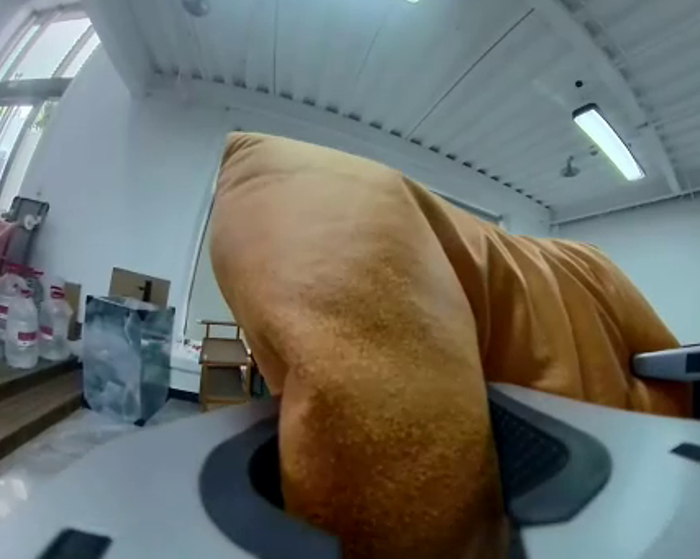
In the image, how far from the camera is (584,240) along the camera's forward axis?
8.532ft

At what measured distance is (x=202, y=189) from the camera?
2150mm

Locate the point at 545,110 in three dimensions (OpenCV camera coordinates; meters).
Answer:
(1.605, -1.463, 1.419)

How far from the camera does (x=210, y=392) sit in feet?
4.547

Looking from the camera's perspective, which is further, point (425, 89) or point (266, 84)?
point (266, 84)

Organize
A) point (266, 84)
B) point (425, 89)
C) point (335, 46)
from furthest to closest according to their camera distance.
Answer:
point (266, 84) > point (425, 89) > point (335, 46)

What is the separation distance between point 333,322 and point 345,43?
2225mm

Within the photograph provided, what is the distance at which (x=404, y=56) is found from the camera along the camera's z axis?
4.674 feet

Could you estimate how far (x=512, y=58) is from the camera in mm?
1107

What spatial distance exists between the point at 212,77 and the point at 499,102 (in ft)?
9.053

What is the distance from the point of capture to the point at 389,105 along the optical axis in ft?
6.606

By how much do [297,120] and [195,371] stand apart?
2.505m

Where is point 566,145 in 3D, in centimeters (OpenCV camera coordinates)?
(211.8, -136.6, 167.9)

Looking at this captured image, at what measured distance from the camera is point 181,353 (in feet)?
6.746

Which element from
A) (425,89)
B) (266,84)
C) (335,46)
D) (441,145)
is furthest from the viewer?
(441,145)

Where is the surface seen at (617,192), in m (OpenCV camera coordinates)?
(3.432, -1.126, 1.958)

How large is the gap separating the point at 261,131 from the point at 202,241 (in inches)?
47.84

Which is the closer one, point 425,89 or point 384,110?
point 425,89

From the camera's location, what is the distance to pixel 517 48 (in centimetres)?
101.9

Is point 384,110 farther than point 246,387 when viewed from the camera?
Yes

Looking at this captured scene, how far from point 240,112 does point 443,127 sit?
6.809 feet

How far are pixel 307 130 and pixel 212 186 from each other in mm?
1080

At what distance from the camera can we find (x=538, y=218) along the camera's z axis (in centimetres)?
302.5
